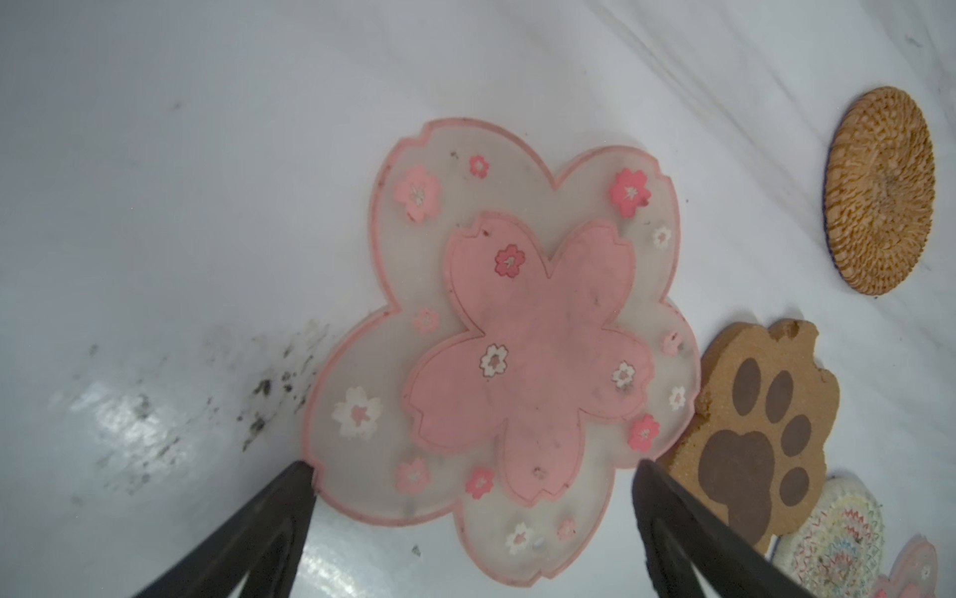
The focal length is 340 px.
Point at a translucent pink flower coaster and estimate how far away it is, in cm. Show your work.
Pixel: (519, 376)
Endpoints: (461, 539), (576, 159)
Apparent span = √((576 - 461)² + (539 - 159)²) = 397 px
Actual span ≈ 13.1 cm
Depth = focal length × actual span / apparent span = 340 × 13.1 / 397 = 11.2 cm
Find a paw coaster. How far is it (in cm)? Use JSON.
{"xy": [745, 459], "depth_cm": 15.9}
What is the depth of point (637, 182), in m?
0.131
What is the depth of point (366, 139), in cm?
9.7
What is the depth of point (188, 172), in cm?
8.3
